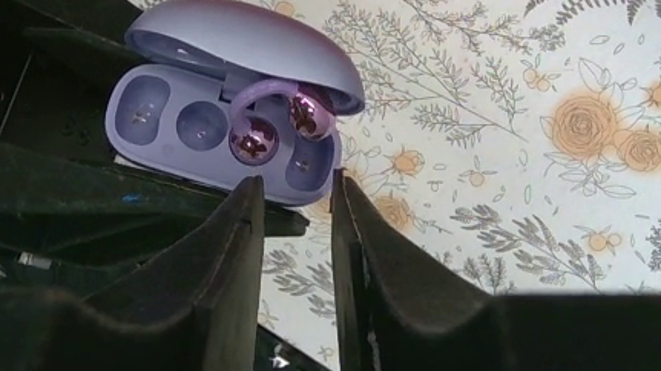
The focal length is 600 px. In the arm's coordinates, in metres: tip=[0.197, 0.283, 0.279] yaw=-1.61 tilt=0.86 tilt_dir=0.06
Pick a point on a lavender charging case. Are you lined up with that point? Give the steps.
Lavender charging case: pixel (212, 48)
Spot straight below the gripper: (302, 183)
Offset right in the image ≈ -0.019 m
Offset up in the image ≈ 0.034 m
Image right, in the arm's axes = (cos(yaw), sin(yaw)) = (cos(-1.61), sin(-1.61)) = (-0.039, -0.999)
Image up, in the arm's axes = (-sin(yaw), cos(yaw)) = (0.999, -0.039)
Move = offset right × image right + offset up × image up = -0.019 × (-0.039, -0.999) + 0.034 × (0.999, -0.039) = (0.035, 0.018) m
Goal = tip + move = (0.197, 0.283) + (0.035, 0.018) = (0.232, 0.301) m
Distance to move = √(0.035² + 0.018²) = 0.039 m
Lined up (within 0.02 m)? 0.039 ≥ 0.02, so no
